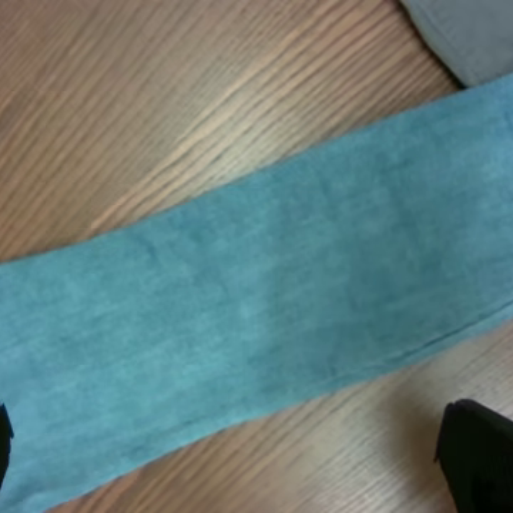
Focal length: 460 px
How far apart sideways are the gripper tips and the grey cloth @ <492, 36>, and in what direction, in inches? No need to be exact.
Right 7 inches.
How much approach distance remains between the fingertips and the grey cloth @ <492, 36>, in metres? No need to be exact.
Approximately 0.25 metres.
